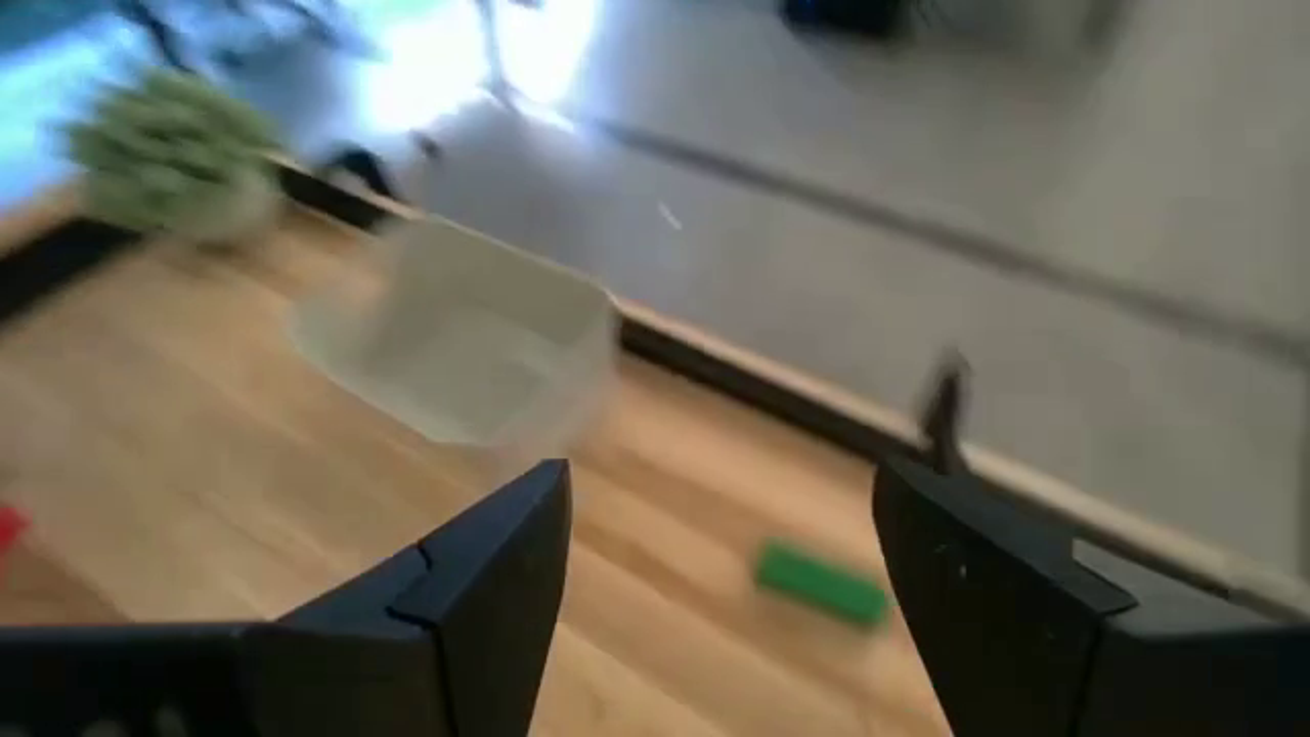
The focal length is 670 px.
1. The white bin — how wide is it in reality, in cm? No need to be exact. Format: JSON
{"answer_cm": 21}
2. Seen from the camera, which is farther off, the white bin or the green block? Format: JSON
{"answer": "white bin"}
